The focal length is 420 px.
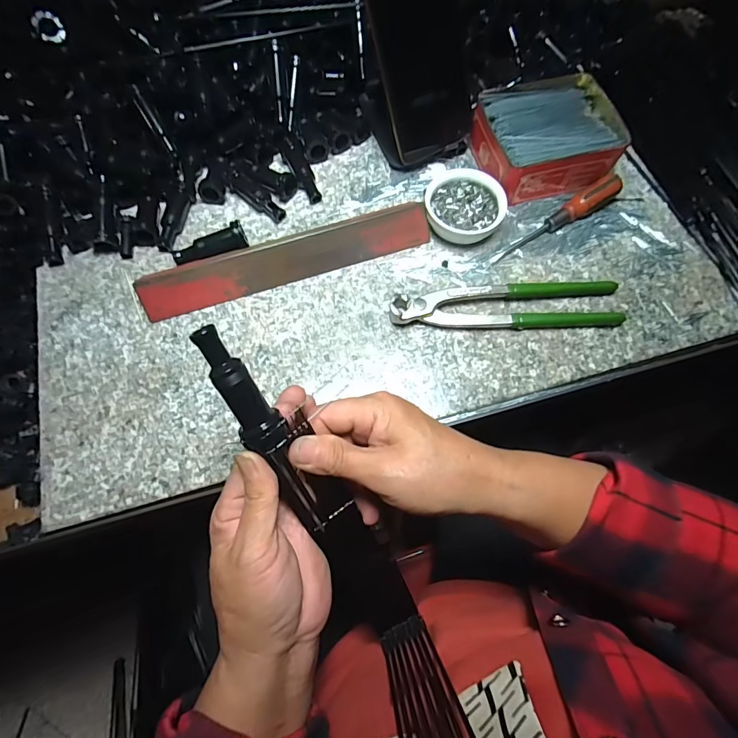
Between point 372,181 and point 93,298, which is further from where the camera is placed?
point 372,181

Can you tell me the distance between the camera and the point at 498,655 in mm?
255

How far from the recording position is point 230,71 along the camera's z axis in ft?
1.352

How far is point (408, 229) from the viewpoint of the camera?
0.388 meters

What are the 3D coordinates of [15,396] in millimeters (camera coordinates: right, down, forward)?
(-293, 23, 348)

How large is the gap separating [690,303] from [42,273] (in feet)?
1.934

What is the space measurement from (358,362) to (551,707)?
247mm

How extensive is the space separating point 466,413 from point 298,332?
0.515 ft

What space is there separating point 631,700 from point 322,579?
0.160 meters

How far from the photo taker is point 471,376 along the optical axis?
13.77 inches

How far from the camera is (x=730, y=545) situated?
24.6 cm

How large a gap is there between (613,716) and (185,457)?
29.9 centimetres

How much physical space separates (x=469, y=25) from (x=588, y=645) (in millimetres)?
547

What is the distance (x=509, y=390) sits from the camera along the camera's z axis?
0.347 metres

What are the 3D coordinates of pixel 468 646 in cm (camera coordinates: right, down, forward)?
(6.6, 18.6, 28.0)

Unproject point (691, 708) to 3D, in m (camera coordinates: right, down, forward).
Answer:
(0.138, 0.145, 0.179)

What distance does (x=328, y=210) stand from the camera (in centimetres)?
41.2

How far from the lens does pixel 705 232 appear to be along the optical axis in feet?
1.307

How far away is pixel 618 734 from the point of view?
0.593 ft

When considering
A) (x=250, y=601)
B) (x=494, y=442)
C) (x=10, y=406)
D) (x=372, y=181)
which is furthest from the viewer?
(x=494, y=442)

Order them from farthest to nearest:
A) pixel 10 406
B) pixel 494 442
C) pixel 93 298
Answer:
pixel 494 442
pixel 93 298
pixel 10 406

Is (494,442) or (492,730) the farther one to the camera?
(494,442)
